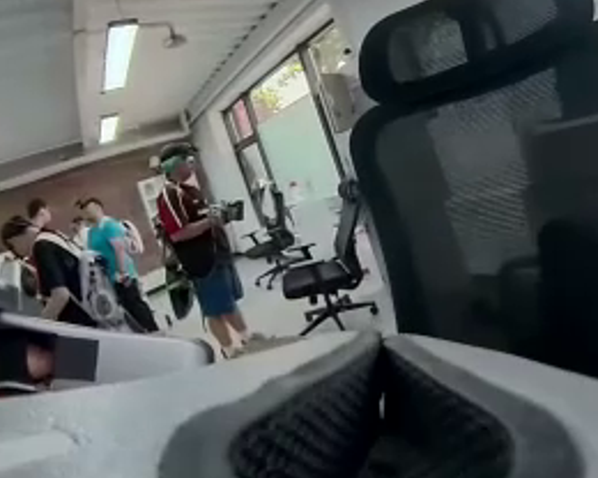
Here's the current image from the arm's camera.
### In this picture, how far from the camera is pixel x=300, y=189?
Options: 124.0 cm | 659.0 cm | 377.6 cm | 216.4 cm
377.6 cm

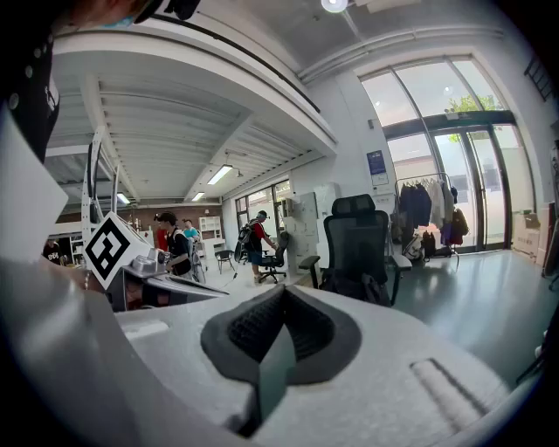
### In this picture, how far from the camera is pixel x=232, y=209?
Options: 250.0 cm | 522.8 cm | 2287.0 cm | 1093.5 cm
522.8 cm

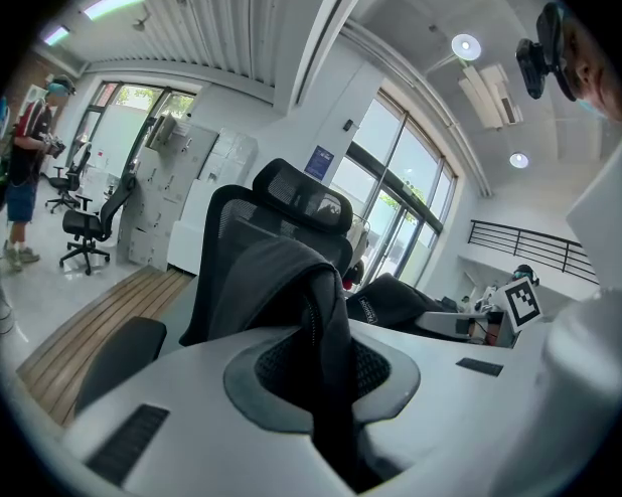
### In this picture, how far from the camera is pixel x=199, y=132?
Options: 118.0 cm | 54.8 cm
118.0 cm

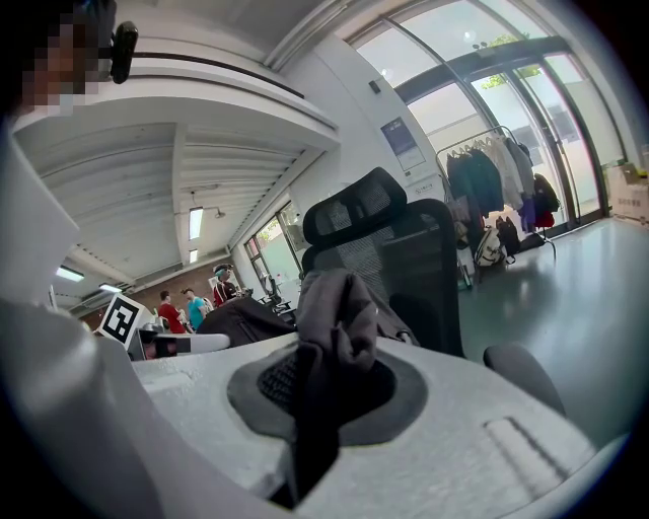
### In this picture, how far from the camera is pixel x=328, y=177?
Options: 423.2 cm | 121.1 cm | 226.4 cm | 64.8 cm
226.4 cm

